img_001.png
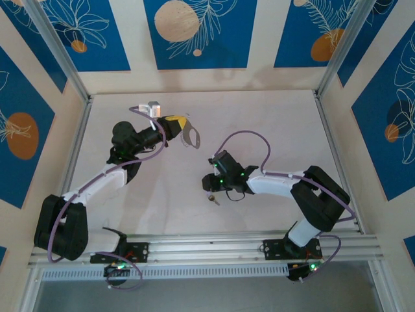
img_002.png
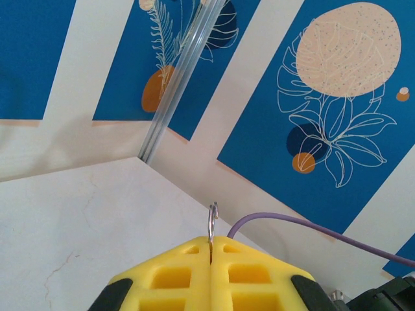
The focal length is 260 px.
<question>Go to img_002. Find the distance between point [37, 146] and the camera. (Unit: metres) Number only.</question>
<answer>0.538</answer>
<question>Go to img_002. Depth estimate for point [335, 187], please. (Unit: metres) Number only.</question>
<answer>0.694</answer>
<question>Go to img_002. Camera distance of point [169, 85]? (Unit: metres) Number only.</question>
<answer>0.827</answer>
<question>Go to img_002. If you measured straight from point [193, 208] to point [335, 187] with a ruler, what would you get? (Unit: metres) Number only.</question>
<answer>0.400</answer>
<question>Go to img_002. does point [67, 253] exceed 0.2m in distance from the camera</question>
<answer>Yep.</answer>
